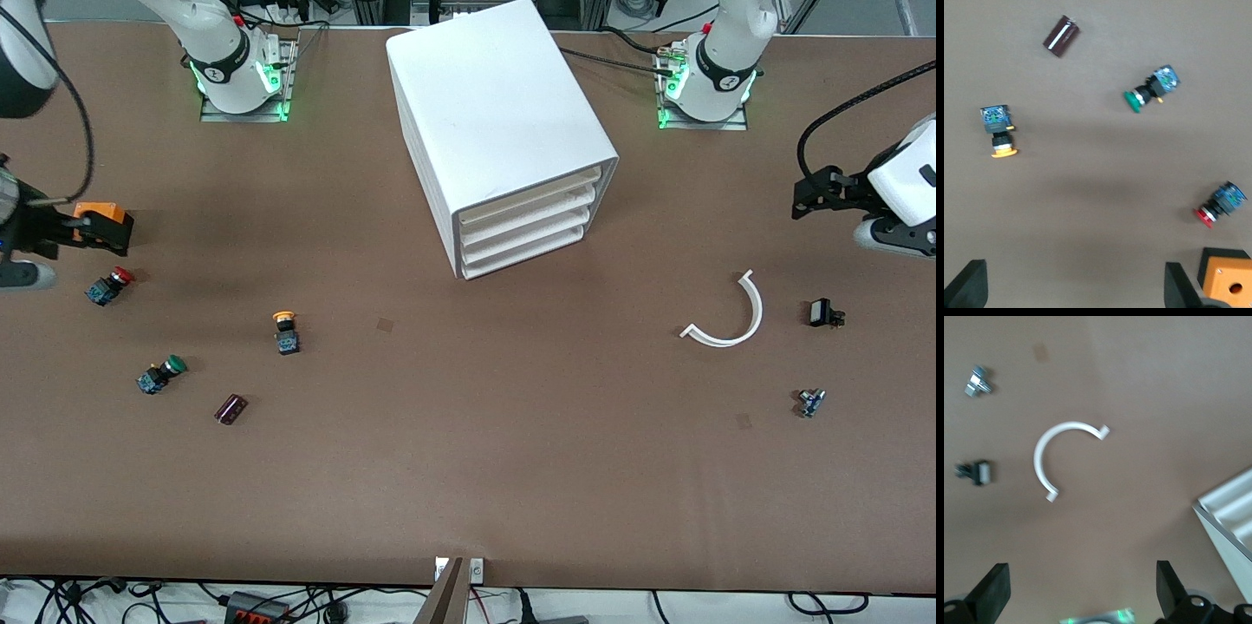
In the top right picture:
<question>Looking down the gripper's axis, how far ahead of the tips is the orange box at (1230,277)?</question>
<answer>11.7 in along the approach axis.</answer>
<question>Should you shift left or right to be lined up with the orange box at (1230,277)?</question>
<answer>Hmm, right.</answer>
